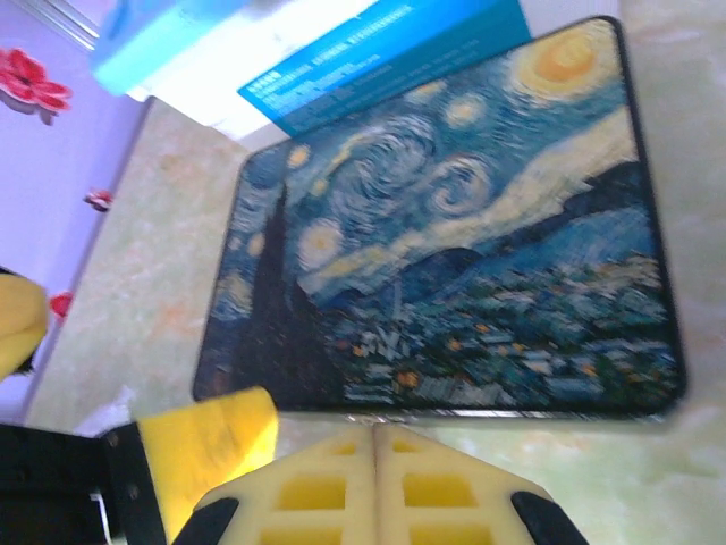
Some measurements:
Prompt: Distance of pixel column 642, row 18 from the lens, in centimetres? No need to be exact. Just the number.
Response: 28

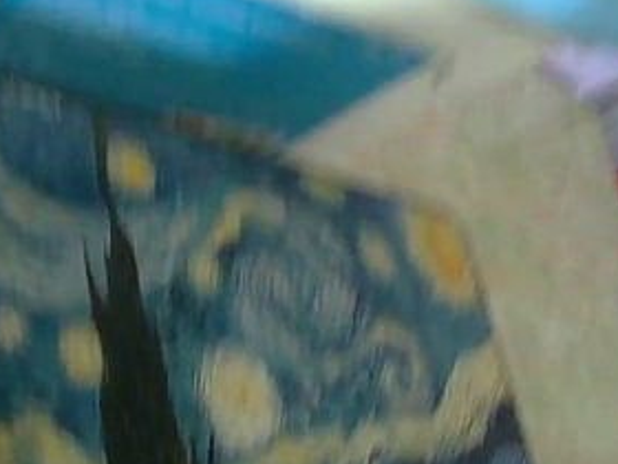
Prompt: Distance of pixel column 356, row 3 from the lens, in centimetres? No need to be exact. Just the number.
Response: 30

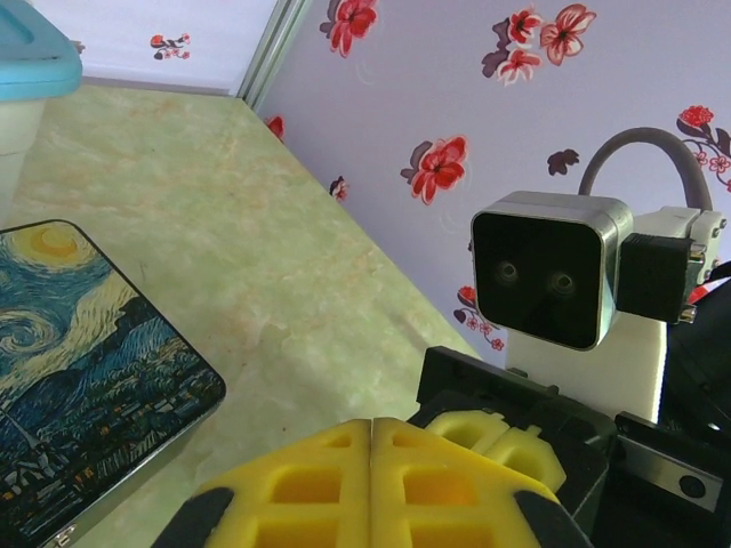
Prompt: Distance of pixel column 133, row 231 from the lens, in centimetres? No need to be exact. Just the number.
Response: 46

